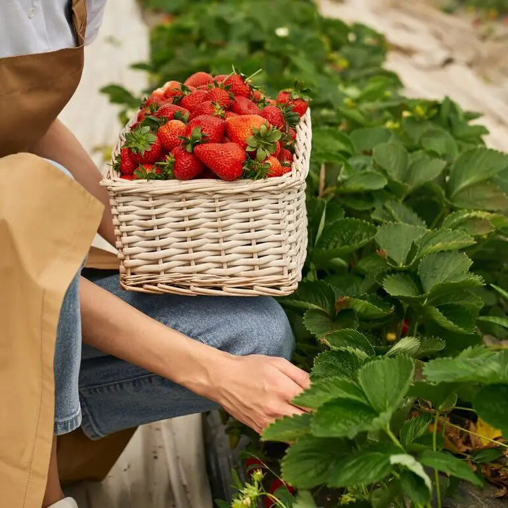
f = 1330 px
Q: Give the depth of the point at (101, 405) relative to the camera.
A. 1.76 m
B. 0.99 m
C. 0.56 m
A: A. 1.76 m
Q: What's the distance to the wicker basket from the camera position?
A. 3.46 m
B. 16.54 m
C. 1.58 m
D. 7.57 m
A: C. 1.58 m
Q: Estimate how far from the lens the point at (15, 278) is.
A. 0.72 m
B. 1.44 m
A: B. 1.44 m
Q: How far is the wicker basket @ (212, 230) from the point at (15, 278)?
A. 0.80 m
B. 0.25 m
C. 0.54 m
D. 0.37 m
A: B. 0.25 m
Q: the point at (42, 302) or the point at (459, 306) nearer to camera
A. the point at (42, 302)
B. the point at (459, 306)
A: A. the point at (42, 302)
